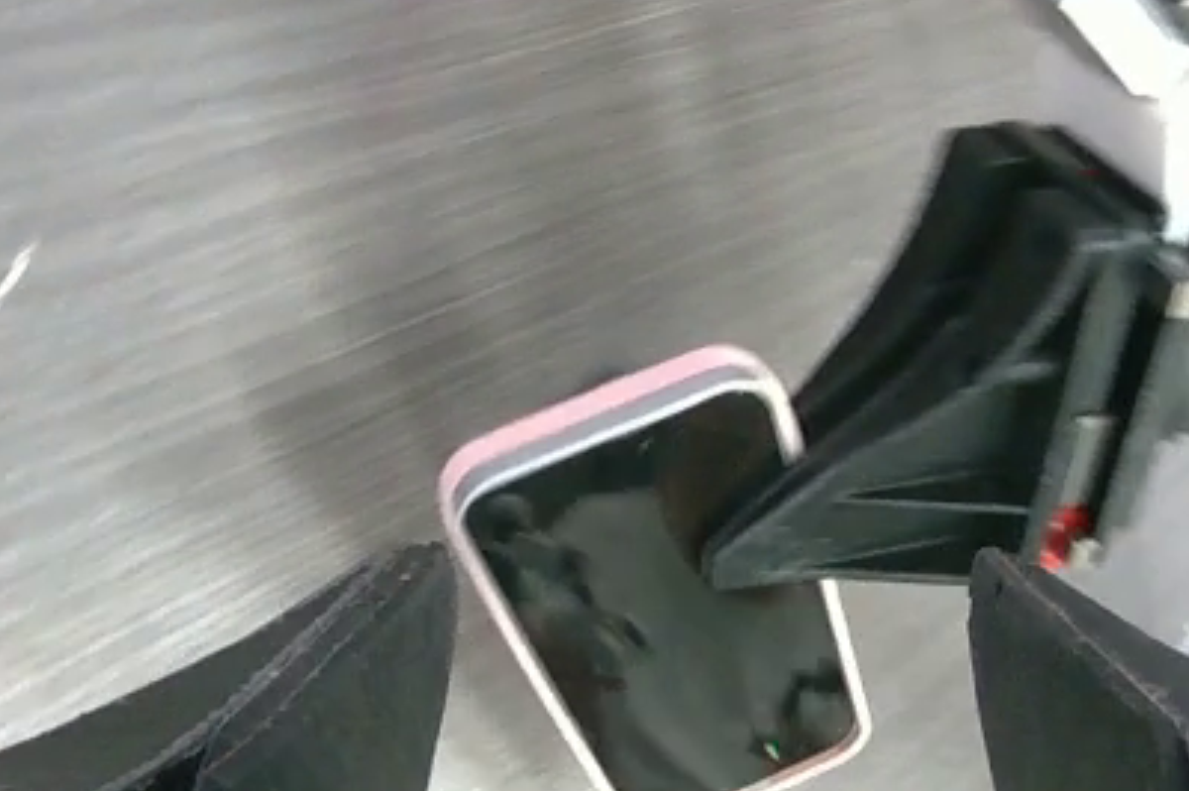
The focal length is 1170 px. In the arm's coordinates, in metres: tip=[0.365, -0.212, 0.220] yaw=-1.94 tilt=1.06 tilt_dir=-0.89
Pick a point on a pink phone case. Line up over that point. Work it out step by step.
Pink phone case: at (655, 394)
Going straight down, the gripper lands at: (181, 472)
Gap right in the picture: about 0.062 m
Gap up in the picture: about 0.021 m
Picture right, in the arm's axes = (cos(yaw), sin(yaw)) = (cos(-1.94), sin(-1.94)) = (-0.361, -0.933)
Picture up, in the arm's axes = (-sin(yaw), cos(yaw)) = (0.933, -0.361)
Move = gap right * picture right + gap up * picture up = 0.062 * (-0.361, -0.933) + 0.021 * (0.933, -0.361) = (-0.003, -0.065) m
Goal = tip + move = (0.365, -0.212) + (-0.003, -0.065) = (0.362, -0.277) m
Length of the move = sqrt((-0.003)^2 + (-0.065)^2) = 0.065 m
Lined up already (within 0.02 m)? 0.065 >= 0.02, so no
